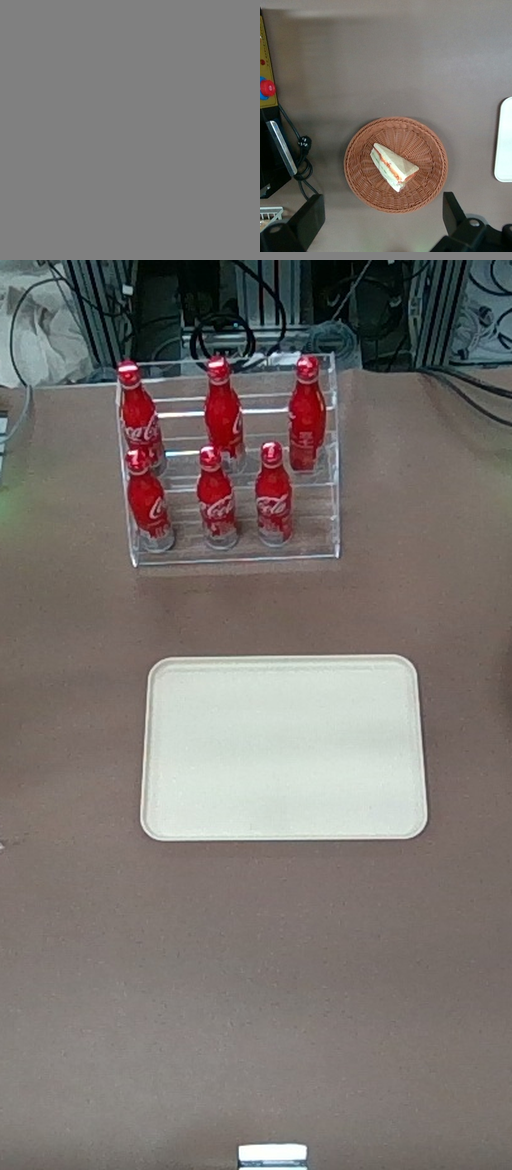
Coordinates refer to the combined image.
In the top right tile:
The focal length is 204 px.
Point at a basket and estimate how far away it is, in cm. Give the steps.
Pixel: (359, 179)
Edges: (343, 165), (447, 165)
Apparent span = 447 - 343 = 104 px
Physical span ~ 29.3 cm
Depth = focal length * physical span / apparent span = 204 * 29.3 / 104 = 57.5 cm
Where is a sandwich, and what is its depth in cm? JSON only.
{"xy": [392, 166], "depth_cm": 52.6}
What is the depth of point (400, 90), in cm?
58.1
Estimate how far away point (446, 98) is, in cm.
58.7
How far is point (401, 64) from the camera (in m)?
0.57
